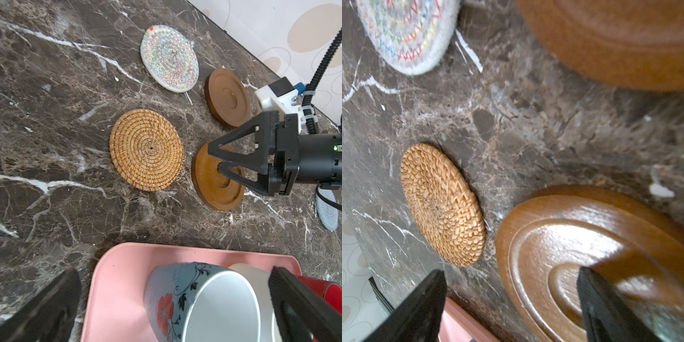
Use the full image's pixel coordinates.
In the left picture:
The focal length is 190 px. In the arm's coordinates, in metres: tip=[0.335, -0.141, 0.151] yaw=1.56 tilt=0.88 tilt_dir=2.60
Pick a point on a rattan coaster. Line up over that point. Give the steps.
Rattan coaster: pixel (146, 149)
Spot straight below the gripper: (108, 253)
Error right in the picture ~ 0.041 m
Error up in the picture ~ 0.116 m
Picture right, in the arm's axes = (cos(yaw), sin(yaw)) = (cos(1.56), sin(1.56)) = (0.011, 1.000)
Picture up, in the arm's axes = (-sin(yaw), cos(yaw)) = (-1.000, 0.011)
Move = error right * picture right + error up * picture up = 0.041 * (0.011, 1.000) + 0.116 * (-1.000, 0.011) = (-0.116, 0.042) m
New position = tip + move = (0.335, -0.141) + (-0.116, 0.042) = (0.219, -0.099) m
Length of the move = sqrt((-0.116)**2 + 0.042**2) = 0.123 m
Lined up already (within 0.02 m)? 0.123 >= 0.02, so no
